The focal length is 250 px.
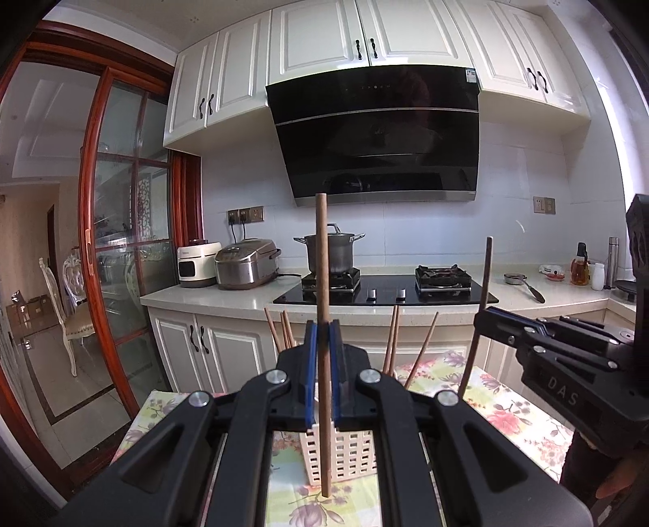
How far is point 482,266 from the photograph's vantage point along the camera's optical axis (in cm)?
111.9

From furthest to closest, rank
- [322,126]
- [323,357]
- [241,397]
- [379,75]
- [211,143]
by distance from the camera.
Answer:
[211,143], [322,126], [379,75], [323,357], [241,397]

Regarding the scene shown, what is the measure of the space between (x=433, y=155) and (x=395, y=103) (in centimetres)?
28.3

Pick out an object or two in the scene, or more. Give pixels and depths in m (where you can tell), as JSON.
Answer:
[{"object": "steel pot", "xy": [331, 249]}, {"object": "floral cloth", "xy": [507, 410], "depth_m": 0.334}, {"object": "gas hob", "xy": [385, 290], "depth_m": 0.935}, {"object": "kitchen counter", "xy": [227, 296], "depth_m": 1.013}, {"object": "white slotted utensil basket", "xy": [349, 454], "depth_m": 0.250}, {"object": "sliding glass door", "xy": [122, 211]}]

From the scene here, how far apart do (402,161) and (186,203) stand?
1.365 metres

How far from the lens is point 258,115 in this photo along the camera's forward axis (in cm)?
100.9

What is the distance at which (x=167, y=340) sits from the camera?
3.422 ft

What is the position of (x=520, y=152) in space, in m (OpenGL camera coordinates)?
(1.095, 0.635, -0.956)

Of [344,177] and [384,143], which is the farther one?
[344,177]

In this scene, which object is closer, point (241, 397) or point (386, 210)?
point (241, 397)

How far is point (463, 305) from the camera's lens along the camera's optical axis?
70.8cm

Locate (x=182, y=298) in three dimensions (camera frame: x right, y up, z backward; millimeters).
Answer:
(-633, -144, -996)

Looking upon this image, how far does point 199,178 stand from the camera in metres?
1.483

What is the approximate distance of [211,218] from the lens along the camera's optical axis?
4.994 ft

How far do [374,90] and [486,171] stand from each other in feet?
2.354

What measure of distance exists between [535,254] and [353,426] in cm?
153.1

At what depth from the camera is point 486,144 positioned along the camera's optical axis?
1013 mm

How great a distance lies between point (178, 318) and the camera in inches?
38.62
